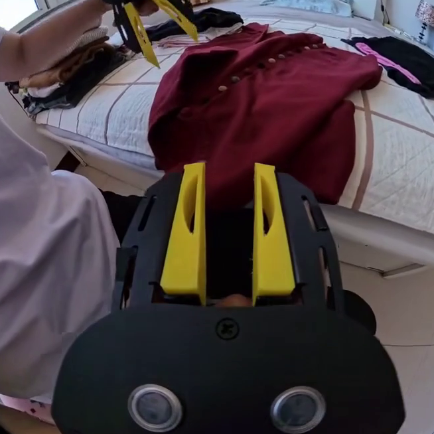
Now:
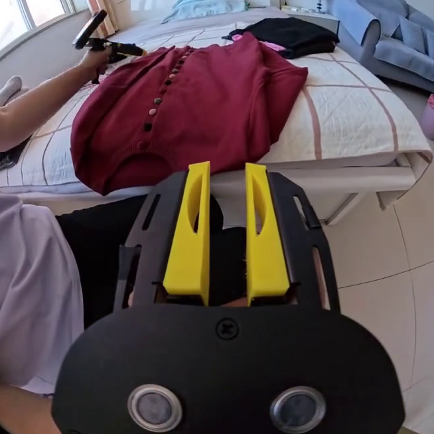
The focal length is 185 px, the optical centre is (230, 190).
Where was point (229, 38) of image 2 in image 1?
[352, 43]
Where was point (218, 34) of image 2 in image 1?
[334, 34]
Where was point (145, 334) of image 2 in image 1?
on the gripper
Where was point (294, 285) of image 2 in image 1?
on the gripper
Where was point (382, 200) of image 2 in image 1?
out of view
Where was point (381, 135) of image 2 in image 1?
out of view
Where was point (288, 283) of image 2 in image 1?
on the gripper
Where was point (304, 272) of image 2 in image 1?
on the gripper
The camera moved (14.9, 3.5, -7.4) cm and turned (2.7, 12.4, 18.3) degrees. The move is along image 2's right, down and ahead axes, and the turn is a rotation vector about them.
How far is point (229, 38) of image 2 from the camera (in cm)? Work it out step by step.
In image 1: (352, 43)
Lens distortion: too large to triangulate
Depth ≈ 62.0 cm
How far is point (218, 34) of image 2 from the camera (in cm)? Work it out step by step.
In image 1: (334, 34)
Lens distortion: too large to triangulate
Depth ≈ 71.8 cm
